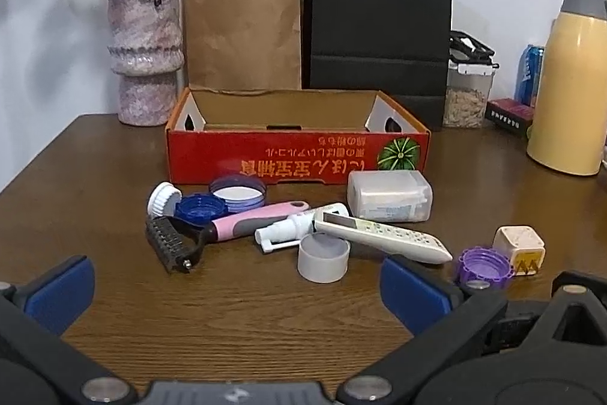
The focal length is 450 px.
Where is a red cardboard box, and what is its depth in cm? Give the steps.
Position in the image: (272, 136)
Edge pixels: (166, 136), (429, 136)
Size in pixels = 429 − 166 = 263 px
True size ≈ 33.0 cm
Distance = focal length × true size / size in pixels = 450 × 33.0 / 263 = 56.5 cm
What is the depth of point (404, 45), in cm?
73.3
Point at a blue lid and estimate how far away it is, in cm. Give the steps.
Position in the image: (199, 209)
Edge pixels: (175, 210), (227, 210)
Size in pixels = 227 − 175 = 52 px
True size ≈ 5.4 cm
Distance = focal length × true size / size in pixels = 450 × 5.4 / 52 = 46.7 cm
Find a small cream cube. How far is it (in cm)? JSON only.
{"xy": [516, 241], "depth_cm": 36.2}
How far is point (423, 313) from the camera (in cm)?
10.7
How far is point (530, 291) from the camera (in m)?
0.339
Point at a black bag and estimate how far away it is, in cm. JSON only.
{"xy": [376, 22], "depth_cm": 72.5}
